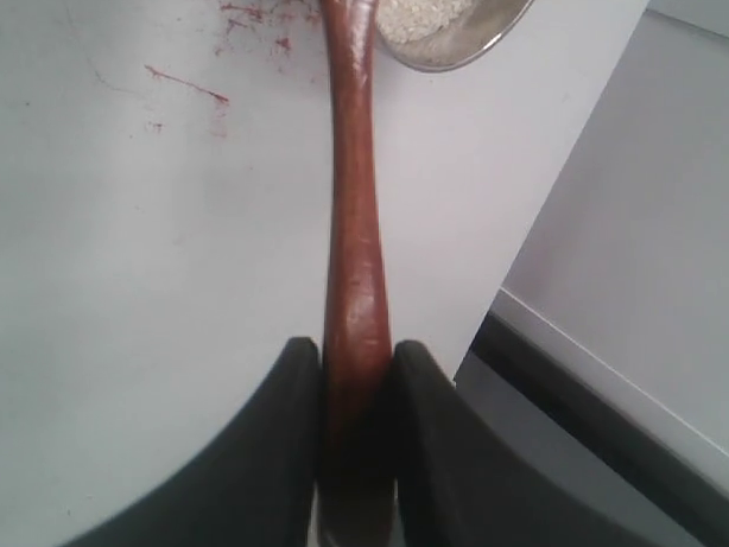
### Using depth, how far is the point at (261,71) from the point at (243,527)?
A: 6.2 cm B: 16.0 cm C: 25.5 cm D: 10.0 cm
C: 25.5 cm

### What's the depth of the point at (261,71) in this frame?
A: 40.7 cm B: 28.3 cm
B: 28.3 cm

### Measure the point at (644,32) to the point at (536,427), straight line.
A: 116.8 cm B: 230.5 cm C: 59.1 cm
C: 59.1 cm

